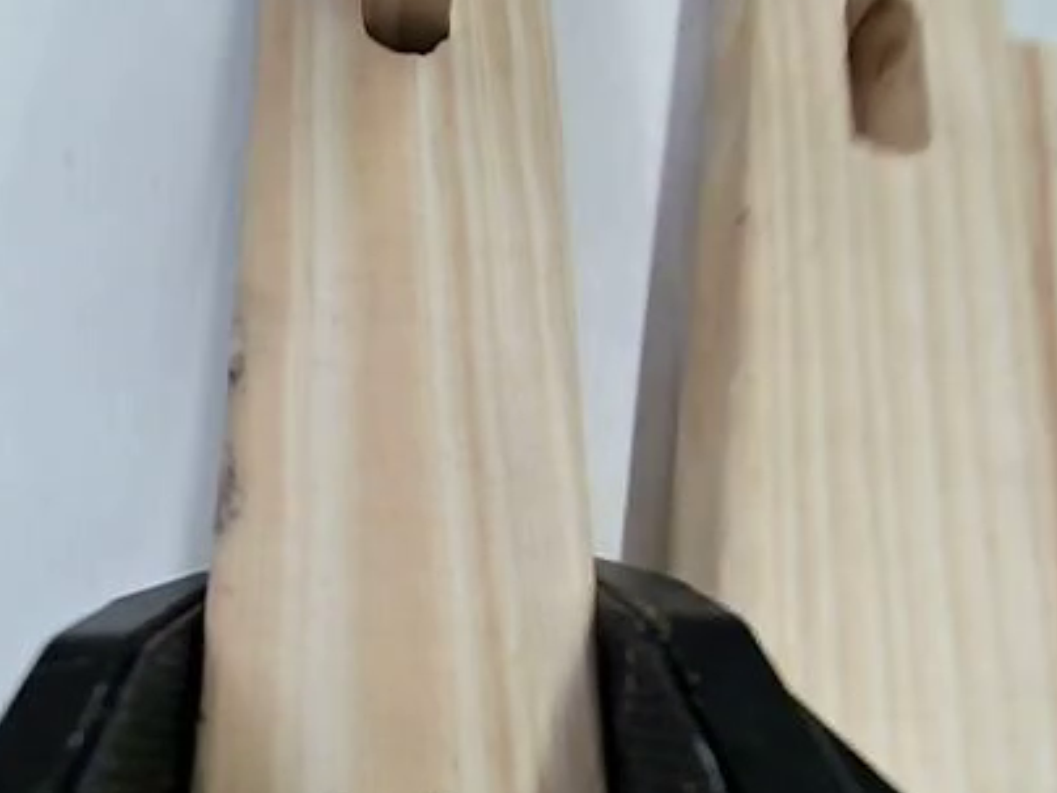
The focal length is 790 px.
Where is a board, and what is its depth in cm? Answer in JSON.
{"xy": [864, 448], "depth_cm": 10.4}
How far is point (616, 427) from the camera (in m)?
0.121
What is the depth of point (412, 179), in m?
0.101
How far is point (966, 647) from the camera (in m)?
0.097
